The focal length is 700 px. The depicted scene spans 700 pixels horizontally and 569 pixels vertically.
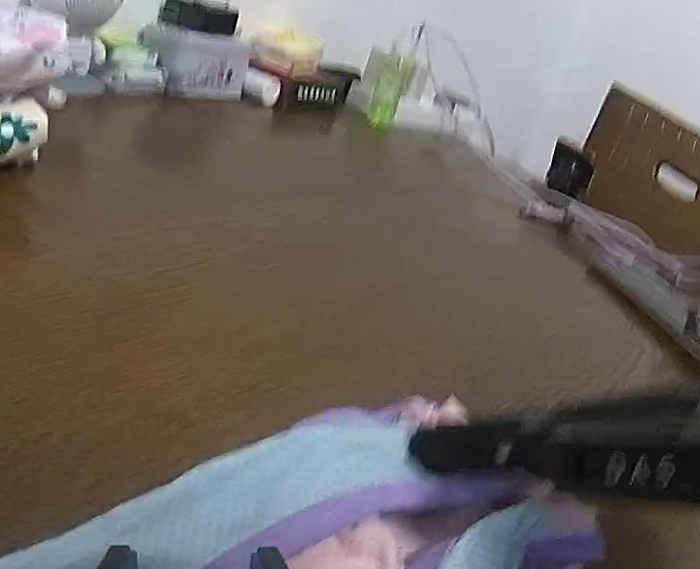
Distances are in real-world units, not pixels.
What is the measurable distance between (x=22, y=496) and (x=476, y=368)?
0.791 feet

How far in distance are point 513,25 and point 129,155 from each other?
3.427ft

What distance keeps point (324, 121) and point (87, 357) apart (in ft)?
1.812

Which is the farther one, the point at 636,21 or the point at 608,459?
the point at 636,21

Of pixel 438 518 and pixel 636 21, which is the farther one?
pixel 636 21

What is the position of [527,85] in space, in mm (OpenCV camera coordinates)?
(395, -434, 1443)

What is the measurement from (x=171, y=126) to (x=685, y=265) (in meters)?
0.537

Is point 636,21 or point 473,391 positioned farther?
point 636,21

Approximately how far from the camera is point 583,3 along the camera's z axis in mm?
1467

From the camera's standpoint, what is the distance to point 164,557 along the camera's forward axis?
0.172m

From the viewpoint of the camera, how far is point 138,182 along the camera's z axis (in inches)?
16.65

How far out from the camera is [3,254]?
297mm

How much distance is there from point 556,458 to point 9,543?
0.526 feet

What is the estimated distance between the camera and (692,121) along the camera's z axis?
4.605ft

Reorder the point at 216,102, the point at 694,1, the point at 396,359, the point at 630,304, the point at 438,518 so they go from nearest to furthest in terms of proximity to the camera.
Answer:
the point at 438,518, the point at 396,359, the point at 630,304, the point at 216,102, the point at 694,1

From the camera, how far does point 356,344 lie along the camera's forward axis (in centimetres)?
33.2

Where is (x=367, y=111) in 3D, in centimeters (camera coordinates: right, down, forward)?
(2.7, -21.7, 86.2)

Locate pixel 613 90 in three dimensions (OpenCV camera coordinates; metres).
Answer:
(0.521, -0.385, 1.256)

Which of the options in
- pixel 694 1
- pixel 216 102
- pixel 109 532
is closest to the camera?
pixel 109 532

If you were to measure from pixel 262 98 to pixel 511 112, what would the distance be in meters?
0.843

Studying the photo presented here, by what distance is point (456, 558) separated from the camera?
0.667 feet

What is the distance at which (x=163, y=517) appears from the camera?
184mm

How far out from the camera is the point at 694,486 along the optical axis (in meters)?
0.165
